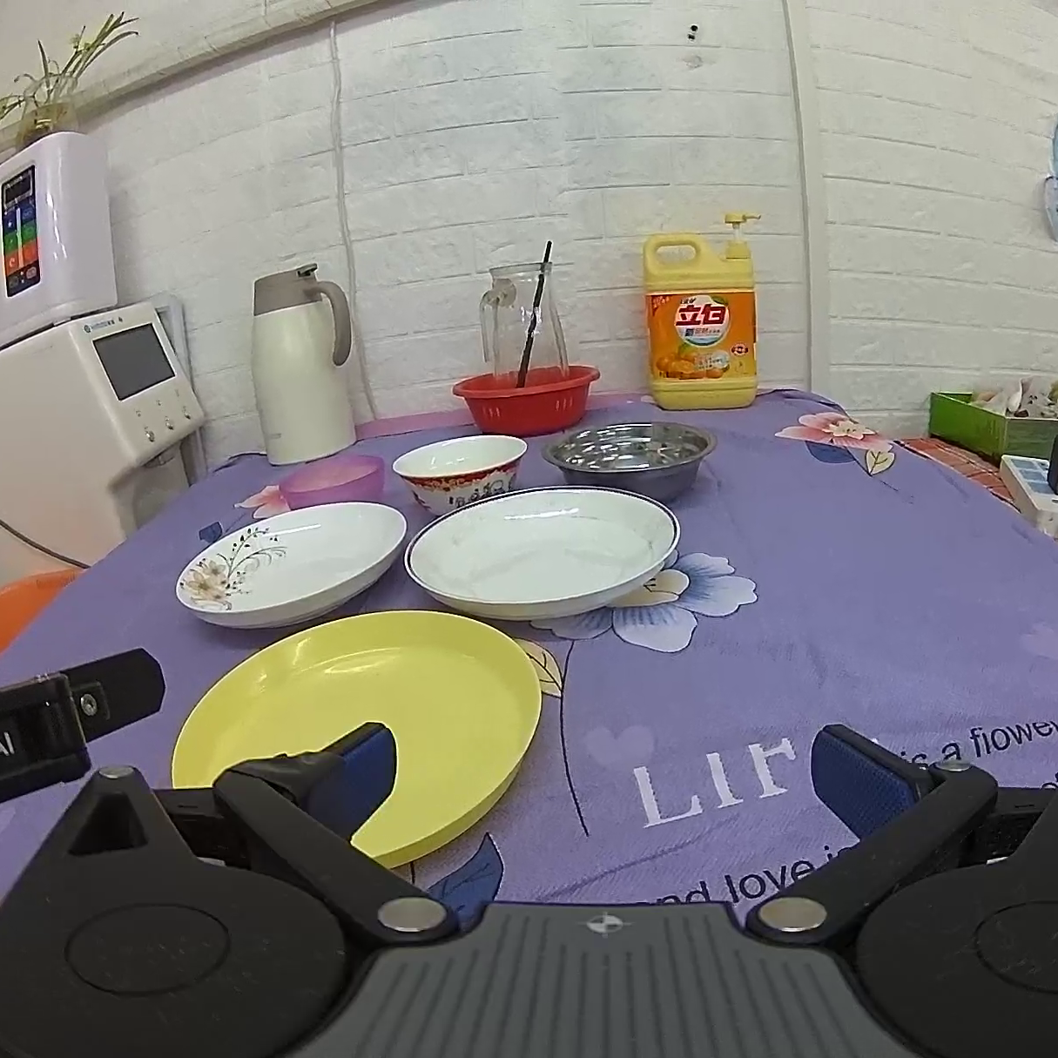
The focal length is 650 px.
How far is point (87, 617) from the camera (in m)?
0.41
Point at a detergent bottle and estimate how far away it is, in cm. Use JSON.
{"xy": [702, 312], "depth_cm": 78.1}
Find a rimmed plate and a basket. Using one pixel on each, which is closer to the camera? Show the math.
Rimmed plate: pixel (542, 552), depth ~ 44.8 cm
Basket: pixel (542, 407), depth ~ 74.5 cm
Depths: 44.8 < 74.5
Closer to the camera: rimmed plate
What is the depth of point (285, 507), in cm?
60.4
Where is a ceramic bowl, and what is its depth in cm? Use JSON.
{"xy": [450, 485], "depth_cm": 48.6}
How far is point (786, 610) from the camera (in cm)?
36.2
